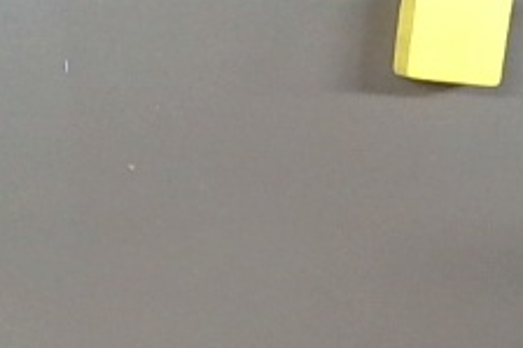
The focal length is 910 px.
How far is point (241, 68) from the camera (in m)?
0.52
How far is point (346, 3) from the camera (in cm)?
50.9
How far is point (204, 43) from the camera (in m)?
0.52
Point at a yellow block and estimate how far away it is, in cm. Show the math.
Position in the image: (451, 26)
Edges: (398, 26), (504, 39)
Apparent size = √((504 − 398)² + (39 − 26)²) = 107 px
Physical size ≈ 5.5 cm
Depth = focal length × physical size / apparent size = 910 × 5.5 / 107 = 46.8 cm
